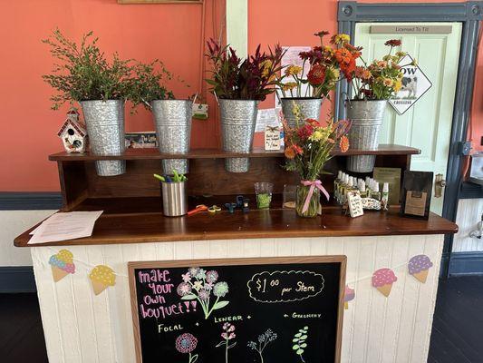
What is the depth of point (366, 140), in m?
1.61
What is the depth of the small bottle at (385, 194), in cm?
162.1
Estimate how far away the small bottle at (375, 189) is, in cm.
162.7
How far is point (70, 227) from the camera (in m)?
1.42
